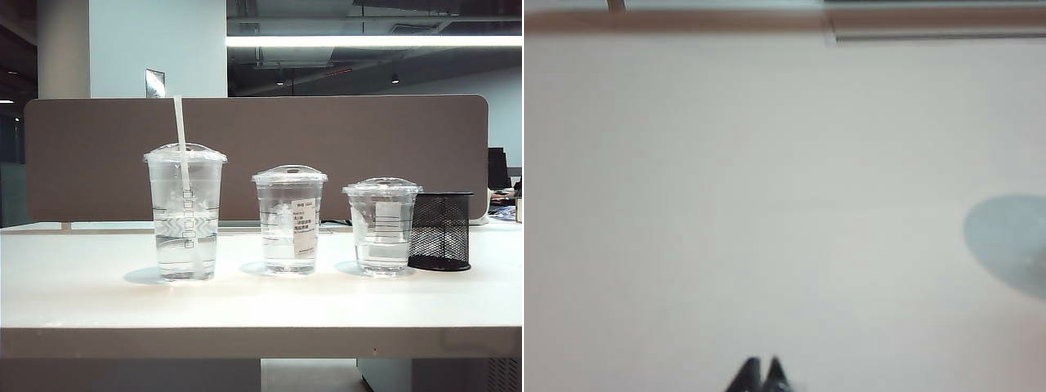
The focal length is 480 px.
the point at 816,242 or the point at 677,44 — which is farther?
the point at 677,44

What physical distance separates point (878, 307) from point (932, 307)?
0.103 feet

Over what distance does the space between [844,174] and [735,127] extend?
12.3cm

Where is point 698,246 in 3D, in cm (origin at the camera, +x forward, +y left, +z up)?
(32.4, 5.7, -3.3)

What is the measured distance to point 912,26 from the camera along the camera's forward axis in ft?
2.174

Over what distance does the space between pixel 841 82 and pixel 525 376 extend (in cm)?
39.5

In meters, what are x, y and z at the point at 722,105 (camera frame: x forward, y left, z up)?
(0.486, 0.063, 0.091)

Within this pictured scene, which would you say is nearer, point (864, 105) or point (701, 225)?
point (701, 225)

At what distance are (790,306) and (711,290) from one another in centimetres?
4.9

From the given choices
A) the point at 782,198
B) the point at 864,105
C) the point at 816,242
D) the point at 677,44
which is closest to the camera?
the point at 816,242

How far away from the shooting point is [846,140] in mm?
425

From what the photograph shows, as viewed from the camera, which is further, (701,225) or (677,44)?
(677,44)

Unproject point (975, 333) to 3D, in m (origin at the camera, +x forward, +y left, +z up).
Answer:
(0.262, -0.105, -0.075)

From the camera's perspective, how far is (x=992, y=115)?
17.93 inches

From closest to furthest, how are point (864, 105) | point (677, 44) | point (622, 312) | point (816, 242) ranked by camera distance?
point (622, 312) < point (816, 242) < point (864, 105) < point (677, 44)

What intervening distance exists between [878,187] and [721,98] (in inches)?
8.35

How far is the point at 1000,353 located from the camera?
25.2 centimetres

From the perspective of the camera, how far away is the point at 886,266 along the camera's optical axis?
0.995 feet

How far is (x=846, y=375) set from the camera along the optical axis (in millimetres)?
245

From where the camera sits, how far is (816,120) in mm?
457

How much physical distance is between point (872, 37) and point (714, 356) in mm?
501

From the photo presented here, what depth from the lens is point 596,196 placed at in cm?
37.0

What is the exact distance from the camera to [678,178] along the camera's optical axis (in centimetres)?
38.5
